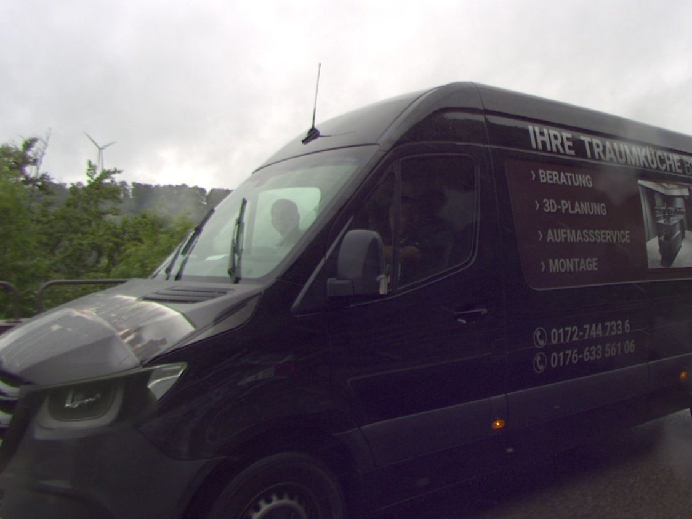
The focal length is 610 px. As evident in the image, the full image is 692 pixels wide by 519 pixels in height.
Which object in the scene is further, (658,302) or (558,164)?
(658,302)

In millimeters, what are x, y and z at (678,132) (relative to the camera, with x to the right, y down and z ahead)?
(2617, -972, 4523)

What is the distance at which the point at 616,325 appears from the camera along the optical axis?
12.9 feet

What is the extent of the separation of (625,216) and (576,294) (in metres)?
0.89

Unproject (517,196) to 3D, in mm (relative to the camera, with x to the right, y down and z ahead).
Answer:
(1043, -369, 3618)

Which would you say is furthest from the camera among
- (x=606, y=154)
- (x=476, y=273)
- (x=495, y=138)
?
(x=606, y=154)

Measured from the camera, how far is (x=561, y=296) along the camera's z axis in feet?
11.5

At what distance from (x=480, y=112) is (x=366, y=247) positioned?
140 cm

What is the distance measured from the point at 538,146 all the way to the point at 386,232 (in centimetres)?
156

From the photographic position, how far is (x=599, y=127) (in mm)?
3884

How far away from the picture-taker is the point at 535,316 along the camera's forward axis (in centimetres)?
340

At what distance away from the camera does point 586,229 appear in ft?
12.8

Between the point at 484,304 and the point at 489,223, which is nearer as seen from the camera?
the point at 484,304

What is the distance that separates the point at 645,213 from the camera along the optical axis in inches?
170

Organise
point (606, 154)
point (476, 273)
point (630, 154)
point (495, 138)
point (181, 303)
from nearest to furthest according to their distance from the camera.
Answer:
1. point (181, 303)
2. point (476, 273)
3. point (495, 138)
4. point (606, 154)
5. point (630, 154)

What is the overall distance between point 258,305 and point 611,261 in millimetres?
2469

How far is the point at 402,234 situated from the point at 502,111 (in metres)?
1.04

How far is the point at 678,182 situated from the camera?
465 centimetres

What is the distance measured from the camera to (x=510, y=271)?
346 centimetres

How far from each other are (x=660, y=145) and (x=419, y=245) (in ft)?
7.71

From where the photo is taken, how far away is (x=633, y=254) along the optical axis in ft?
13.6

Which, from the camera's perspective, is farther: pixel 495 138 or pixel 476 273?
pixel 495 138

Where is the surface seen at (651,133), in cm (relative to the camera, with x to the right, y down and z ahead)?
(232, -92, 439)
